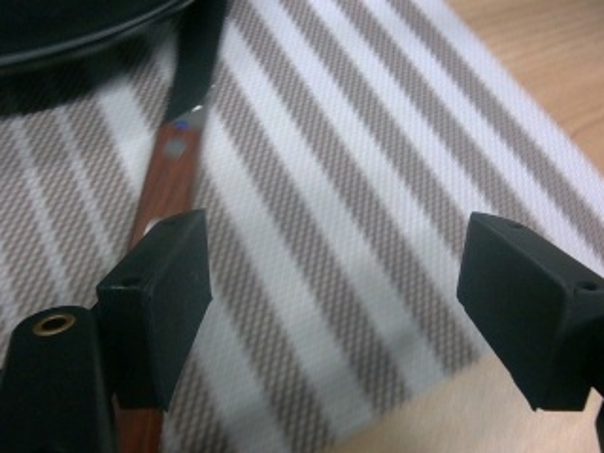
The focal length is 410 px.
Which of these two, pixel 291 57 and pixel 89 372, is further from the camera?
pixel 291 57

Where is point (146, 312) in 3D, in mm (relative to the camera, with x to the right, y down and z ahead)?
(-24, 13, 63)

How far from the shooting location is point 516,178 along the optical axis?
0.14 m

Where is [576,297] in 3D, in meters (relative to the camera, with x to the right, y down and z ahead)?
(0.043, 0.011, 0.064)

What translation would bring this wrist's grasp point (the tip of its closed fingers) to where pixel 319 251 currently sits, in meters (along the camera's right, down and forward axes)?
(-0.003, 0.000, 0.006)

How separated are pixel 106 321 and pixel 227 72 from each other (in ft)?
0.36

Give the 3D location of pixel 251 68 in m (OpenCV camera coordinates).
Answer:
(-0.018, -0.057, 0.149)

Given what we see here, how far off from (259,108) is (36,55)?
65mm

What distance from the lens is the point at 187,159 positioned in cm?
12.5

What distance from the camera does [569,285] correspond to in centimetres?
6.6

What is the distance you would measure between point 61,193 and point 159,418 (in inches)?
2.72

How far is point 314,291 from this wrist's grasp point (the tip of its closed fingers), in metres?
0.01

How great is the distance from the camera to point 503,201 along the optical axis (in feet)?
0.45

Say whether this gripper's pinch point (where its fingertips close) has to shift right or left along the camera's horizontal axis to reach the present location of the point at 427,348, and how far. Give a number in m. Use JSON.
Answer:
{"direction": "right", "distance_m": 0.026}

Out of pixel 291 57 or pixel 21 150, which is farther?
pixel 291 57

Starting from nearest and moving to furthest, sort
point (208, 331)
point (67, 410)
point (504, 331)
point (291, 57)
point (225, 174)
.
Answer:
point (67, 410)
point (504, 331)
point (208, 331)
point (225, 174)
point (291, 57)

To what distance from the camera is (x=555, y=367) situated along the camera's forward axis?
0.07 m

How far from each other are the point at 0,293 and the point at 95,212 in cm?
3.1

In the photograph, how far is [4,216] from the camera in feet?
0.37

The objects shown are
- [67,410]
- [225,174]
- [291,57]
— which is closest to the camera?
[67,410]

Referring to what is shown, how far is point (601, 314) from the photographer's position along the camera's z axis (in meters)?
0.07

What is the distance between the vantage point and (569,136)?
6.13 inches

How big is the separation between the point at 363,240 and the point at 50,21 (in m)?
0.12

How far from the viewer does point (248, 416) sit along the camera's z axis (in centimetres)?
9.8

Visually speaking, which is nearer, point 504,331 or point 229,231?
point 504,331

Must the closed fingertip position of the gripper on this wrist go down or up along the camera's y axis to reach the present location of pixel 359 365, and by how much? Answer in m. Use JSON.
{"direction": "down", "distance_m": 0.029}

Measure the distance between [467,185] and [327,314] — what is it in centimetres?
6.7
